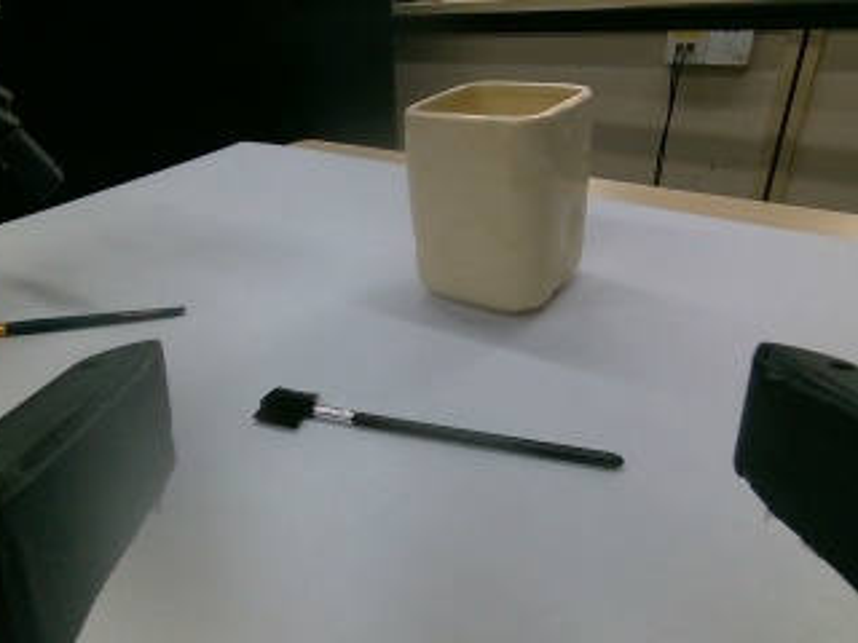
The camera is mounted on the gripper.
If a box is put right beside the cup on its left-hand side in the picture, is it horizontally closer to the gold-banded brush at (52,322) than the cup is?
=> Yes
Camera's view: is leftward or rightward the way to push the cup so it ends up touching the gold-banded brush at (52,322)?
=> Leftward
